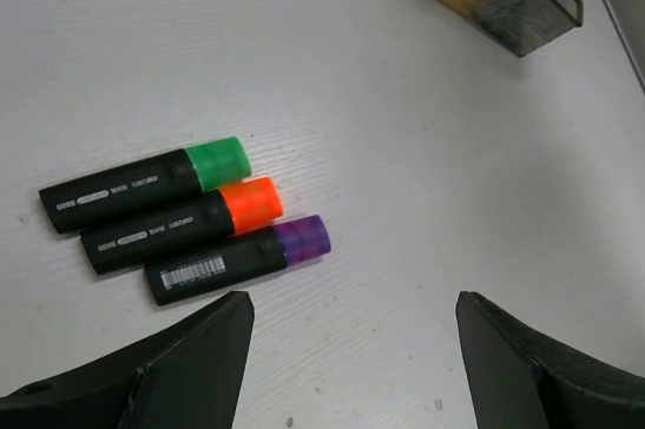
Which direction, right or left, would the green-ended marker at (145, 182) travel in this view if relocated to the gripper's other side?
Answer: right
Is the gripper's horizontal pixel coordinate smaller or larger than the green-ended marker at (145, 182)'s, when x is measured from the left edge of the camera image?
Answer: larger
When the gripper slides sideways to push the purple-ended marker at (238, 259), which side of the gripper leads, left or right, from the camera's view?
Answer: left
